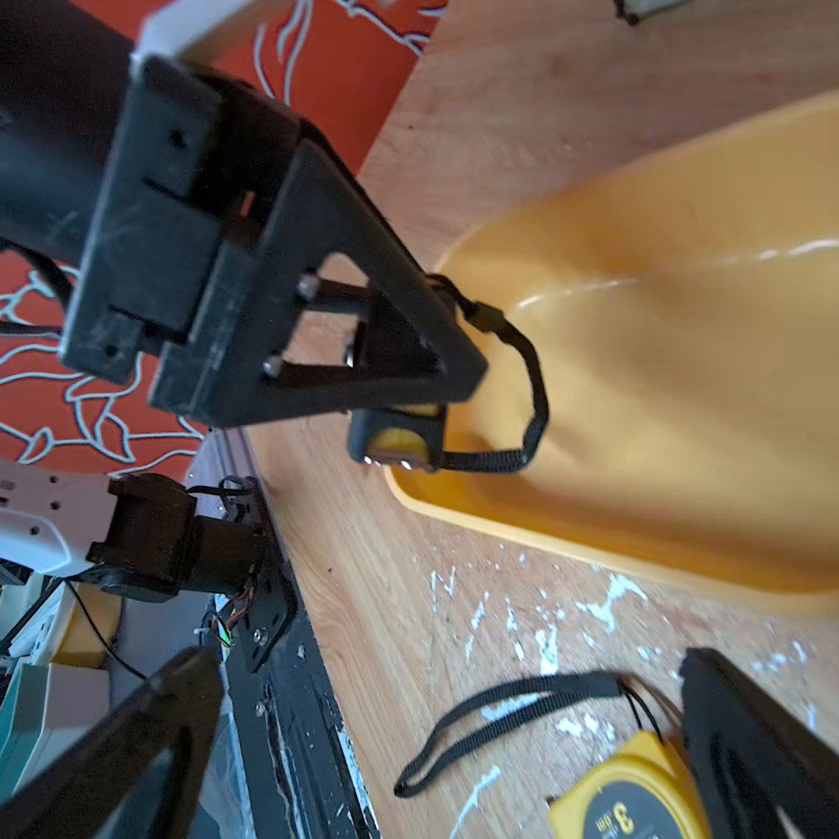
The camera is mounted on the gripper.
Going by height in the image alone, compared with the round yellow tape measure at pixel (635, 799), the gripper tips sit higher.
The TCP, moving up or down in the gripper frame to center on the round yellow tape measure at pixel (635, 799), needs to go 10.4 centimetres down.
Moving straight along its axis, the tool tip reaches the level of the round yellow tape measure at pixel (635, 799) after 3.0 centimetres.
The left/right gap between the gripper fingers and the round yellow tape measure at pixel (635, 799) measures 6.4 centimetres right.
